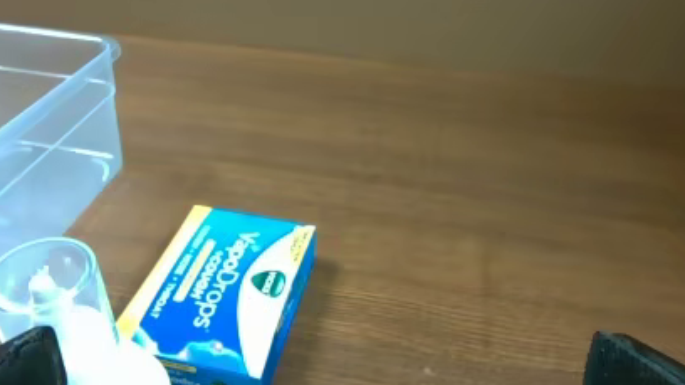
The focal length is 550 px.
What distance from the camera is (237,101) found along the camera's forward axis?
0.522m

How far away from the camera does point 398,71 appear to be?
59.6cm

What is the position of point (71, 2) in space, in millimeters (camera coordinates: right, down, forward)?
(-316, -221, 616)

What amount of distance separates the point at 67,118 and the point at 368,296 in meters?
0.212

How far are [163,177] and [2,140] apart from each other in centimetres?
15.4

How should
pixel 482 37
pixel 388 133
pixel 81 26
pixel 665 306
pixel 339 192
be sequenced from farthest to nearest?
pixel 81 26, pixel 482 37, pixel 388 133, pixel 339 192, pixel 665 306

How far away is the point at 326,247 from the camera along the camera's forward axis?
0.370 metres

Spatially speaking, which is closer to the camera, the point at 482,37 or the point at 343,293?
the point at 343,293

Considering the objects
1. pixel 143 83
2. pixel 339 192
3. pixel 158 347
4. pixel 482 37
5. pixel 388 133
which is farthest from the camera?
pixel 482 37

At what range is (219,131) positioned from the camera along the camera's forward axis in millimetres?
475

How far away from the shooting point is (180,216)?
385mm

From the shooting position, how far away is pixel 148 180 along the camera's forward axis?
415 millimetres

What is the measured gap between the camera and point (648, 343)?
32.3cm

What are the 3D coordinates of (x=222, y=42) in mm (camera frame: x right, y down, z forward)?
(-140, -175, 626)

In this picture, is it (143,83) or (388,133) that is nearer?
(388,133)

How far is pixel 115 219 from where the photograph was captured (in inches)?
14.87

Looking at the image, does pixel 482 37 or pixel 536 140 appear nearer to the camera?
pixel 536 140

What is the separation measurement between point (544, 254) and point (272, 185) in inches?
7.98

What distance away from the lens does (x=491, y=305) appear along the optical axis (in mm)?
339

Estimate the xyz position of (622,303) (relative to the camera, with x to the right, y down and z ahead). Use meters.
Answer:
(0.176, 0.069, 0.347)

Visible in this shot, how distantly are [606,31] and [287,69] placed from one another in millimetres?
344

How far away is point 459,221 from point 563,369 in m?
0.126

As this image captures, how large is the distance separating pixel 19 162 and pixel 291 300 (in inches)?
6.53
